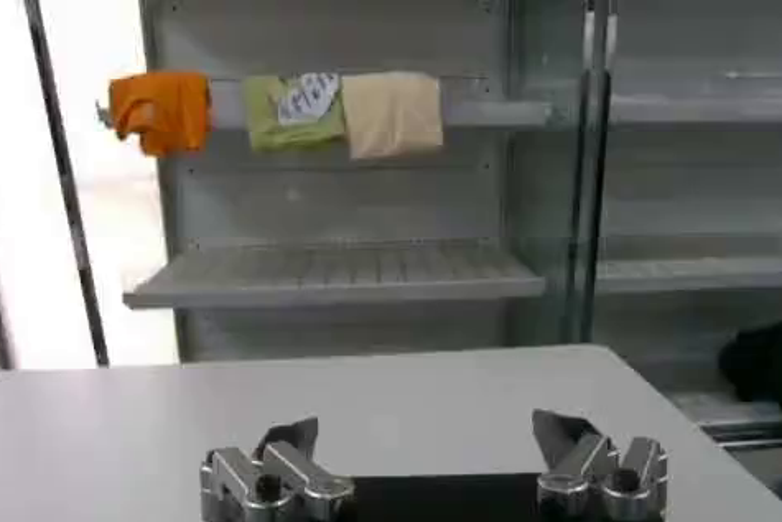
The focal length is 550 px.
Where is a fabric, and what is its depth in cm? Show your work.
Location: (158, 99)
Opposite edges: (113, 118), (208, 109)
Apparent span = √((208 − 113)² + (118 − 109)²) = 95 px
Real span ≈ 18.2 cm
Depth = focal length × real span / apparent span = 550 × 18.2 / 95 = 105.4 cm
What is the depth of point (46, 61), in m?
0.914
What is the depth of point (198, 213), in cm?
146.7
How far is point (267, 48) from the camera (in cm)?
139.1
